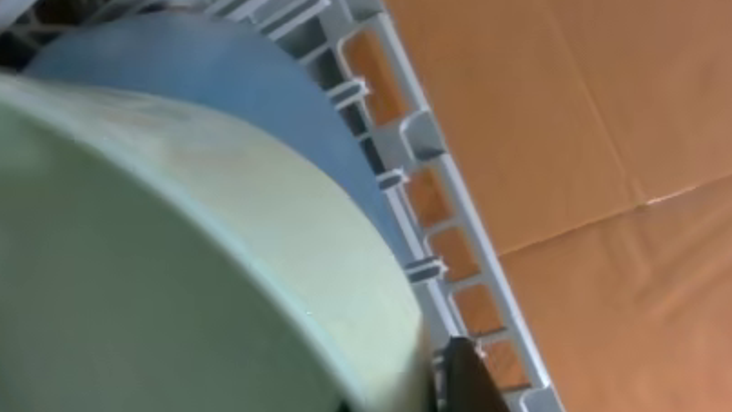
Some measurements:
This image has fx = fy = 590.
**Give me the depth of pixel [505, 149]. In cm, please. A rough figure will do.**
54 centimeters.

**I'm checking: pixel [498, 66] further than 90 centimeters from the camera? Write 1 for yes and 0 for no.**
0

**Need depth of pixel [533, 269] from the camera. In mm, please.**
559 millimeters.

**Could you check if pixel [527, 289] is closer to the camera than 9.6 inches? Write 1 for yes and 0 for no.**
0

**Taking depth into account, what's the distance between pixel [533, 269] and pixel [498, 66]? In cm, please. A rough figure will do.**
20 centimeters.

